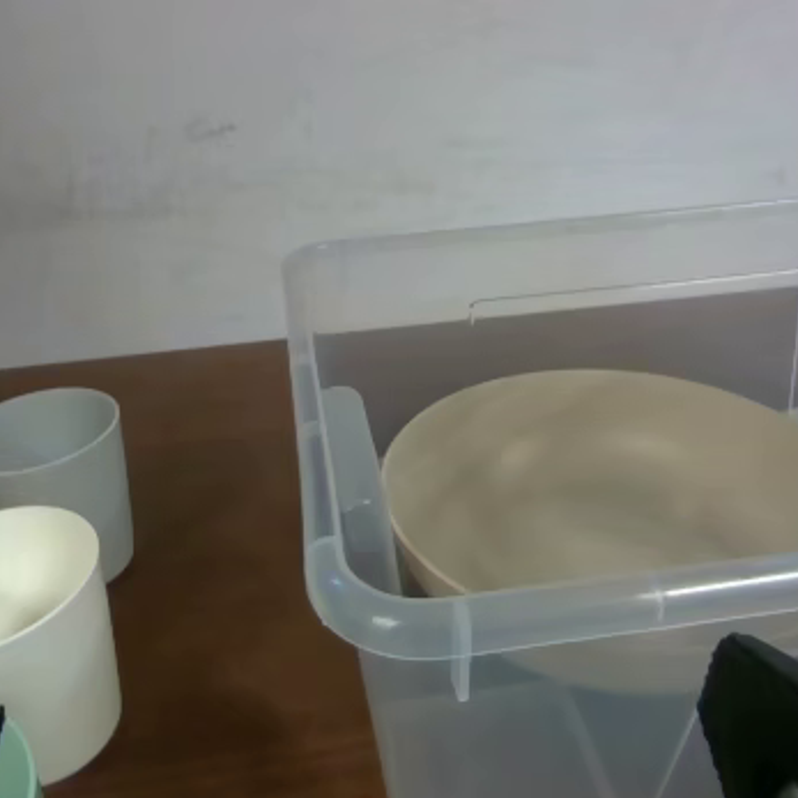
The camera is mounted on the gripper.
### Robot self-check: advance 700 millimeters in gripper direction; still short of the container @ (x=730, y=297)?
no

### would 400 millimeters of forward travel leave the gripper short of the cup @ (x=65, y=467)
no

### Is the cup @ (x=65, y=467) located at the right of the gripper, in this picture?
no

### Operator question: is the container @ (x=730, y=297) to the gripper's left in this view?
no

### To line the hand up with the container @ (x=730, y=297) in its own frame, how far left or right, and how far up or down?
right 208 millimeters; down 52 millimeters

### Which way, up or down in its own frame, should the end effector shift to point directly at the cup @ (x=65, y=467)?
down

